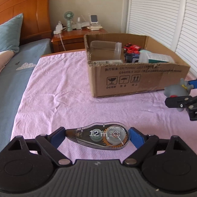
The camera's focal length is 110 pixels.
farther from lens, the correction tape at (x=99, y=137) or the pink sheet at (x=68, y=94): pink sheet
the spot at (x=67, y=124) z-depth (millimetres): 193
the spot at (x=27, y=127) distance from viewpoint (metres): 0.183
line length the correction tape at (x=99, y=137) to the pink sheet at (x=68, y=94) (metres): 0.140
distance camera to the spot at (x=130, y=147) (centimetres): 16.3
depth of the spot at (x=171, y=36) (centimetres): 56.5
